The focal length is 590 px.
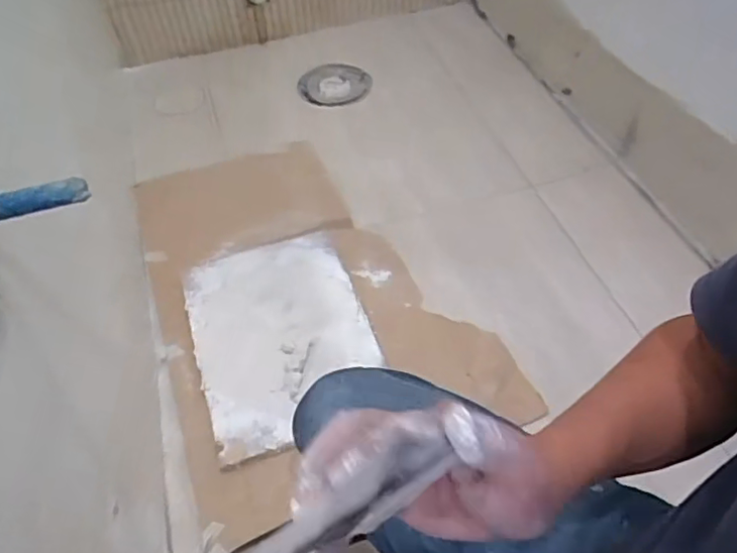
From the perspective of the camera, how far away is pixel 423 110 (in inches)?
53.25

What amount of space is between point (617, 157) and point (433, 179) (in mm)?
375

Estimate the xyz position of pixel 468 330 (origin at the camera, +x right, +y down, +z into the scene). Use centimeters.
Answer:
(17.1, 9.2, 100.6)

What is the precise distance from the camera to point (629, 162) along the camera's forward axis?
46.94 inches

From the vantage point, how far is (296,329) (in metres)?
0.986

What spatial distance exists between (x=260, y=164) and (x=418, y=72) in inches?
18.31

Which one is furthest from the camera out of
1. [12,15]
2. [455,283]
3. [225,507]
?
[12,15]

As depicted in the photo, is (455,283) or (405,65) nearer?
(455,283)

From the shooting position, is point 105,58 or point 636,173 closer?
point 636,173

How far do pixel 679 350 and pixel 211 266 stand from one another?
2.762ft

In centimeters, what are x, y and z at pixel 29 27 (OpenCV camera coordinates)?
(-78.8, -57.9, 137.4)

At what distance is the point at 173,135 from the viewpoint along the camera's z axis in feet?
4.537

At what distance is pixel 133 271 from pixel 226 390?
1.120 ft

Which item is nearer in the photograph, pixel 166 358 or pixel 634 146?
pixel 166 358

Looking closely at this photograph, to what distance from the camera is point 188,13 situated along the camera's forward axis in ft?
4.955

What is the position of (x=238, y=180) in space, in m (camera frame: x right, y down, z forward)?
(-0.269, -0.200, 1.227)

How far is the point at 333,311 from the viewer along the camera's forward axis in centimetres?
101.4

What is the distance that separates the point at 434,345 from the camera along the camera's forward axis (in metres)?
0.983

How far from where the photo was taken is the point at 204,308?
40.54 inches

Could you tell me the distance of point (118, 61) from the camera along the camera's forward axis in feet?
4.920

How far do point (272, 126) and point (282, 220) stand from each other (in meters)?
0.403

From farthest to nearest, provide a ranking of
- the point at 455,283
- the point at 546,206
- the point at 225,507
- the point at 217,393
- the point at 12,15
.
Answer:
the point at 12,15 → the point at 546,206 → the point at 455,283 → the point at 217,393 → the point at 225,507

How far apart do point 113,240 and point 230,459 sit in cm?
48.5
